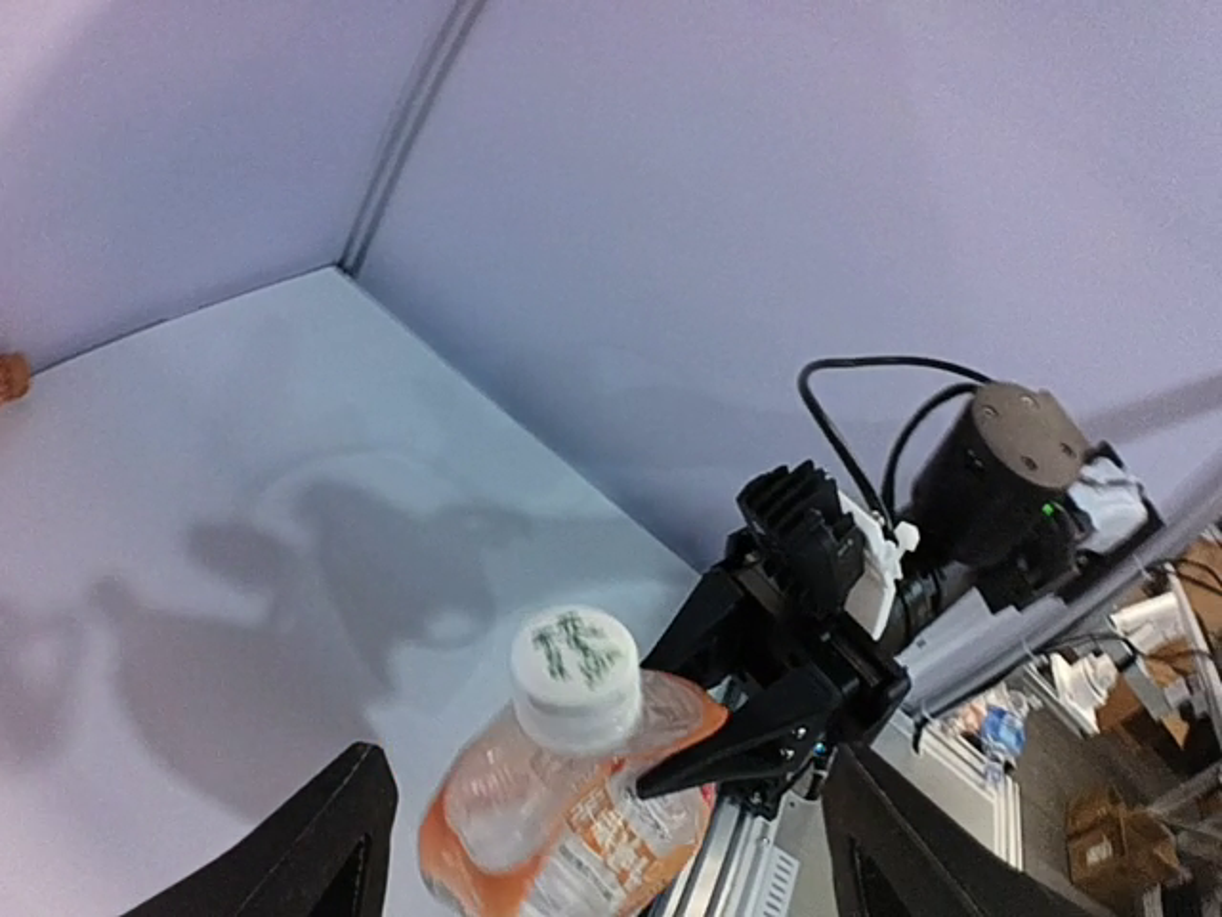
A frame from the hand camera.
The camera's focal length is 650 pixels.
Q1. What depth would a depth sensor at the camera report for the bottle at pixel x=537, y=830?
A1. Around 15.1 centimetres.

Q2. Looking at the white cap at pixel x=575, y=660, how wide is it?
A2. Around 2.8 centimetres.

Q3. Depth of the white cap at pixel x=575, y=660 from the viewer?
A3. Around 13.6 centimetres.

